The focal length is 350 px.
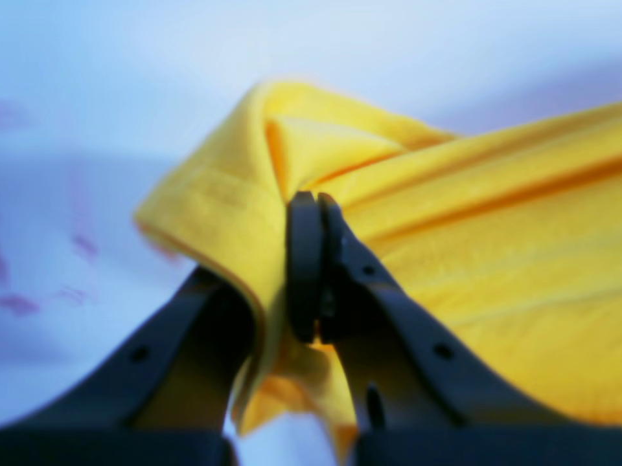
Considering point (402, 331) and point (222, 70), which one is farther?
point (222, 70)

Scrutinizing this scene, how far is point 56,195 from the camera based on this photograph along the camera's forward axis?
288mm

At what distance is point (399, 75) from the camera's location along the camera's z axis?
0.991 feet

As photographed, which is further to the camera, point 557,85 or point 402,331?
point 557,85

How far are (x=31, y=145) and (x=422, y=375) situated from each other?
0.363 metres

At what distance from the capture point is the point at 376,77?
0.993ft

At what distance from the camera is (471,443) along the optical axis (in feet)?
0.133

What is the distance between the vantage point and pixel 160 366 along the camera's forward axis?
5.9 cm

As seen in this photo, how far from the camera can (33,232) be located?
28.4cm

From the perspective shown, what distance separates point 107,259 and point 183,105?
0.480 ft

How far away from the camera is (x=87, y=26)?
0.302 m

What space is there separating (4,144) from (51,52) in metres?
0.091

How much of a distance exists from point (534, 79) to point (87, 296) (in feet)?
1.340

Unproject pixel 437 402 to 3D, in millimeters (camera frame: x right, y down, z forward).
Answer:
(20, 26, 55)

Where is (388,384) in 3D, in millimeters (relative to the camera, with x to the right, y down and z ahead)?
(16, 31, 72)

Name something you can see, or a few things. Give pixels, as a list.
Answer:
- T-shirt (521, 245)

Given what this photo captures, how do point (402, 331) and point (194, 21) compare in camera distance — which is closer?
point (402, 331)

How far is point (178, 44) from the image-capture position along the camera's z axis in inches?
12.02
